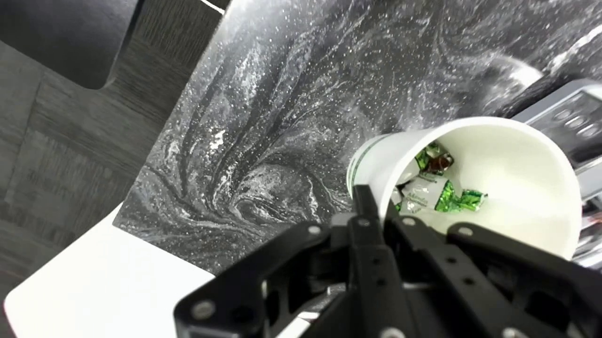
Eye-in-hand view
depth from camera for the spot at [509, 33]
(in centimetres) 32.0 centimetres
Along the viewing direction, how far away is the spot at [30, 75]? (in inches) 50.0 inches
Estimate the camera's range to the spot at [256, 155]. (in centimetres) 39.9 centimetres
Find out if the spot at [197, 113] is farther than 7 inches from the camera Yep
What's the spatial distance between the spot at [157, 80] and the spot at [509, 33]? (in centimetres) 121.8 centimetres
